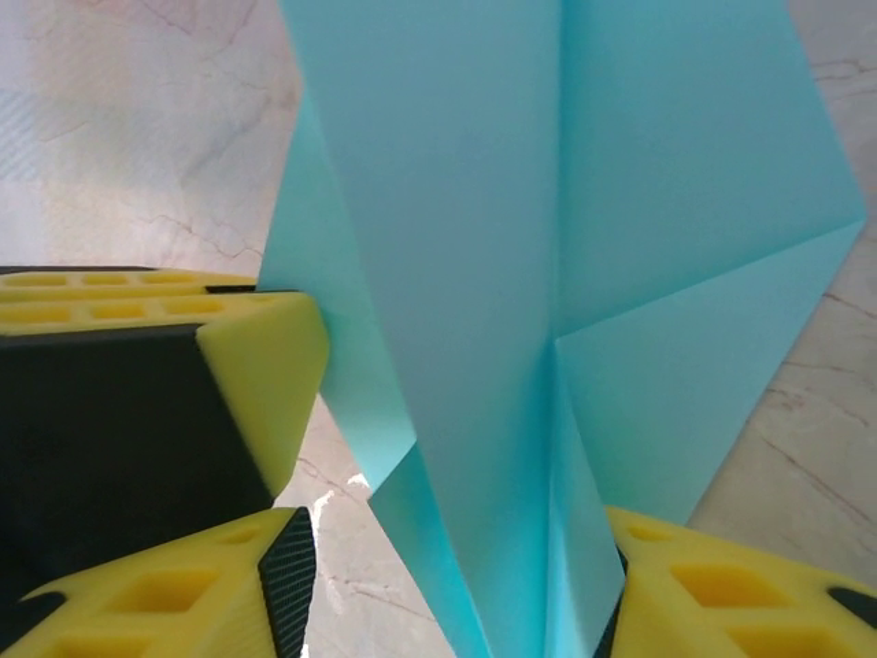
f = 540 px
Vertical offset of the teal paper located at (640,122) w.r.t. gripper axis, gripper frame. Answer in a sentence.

Viewed through the wrist-mounted camera, the teal paper located at (640,122) is displaced vertically from the gripper's boresight by 6.4 centimeters up.

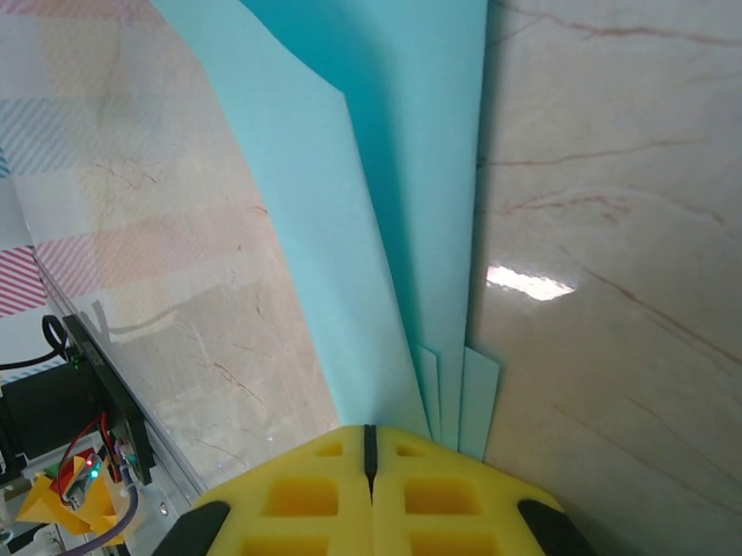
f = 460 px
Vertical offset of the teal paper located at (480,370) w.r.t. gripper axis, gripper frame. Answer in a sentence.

Viewed through the wrist-mounted camera, the teal paper located at (480,370) is displaced vertically from the gripper's boresight by 3.0 centimeters up.

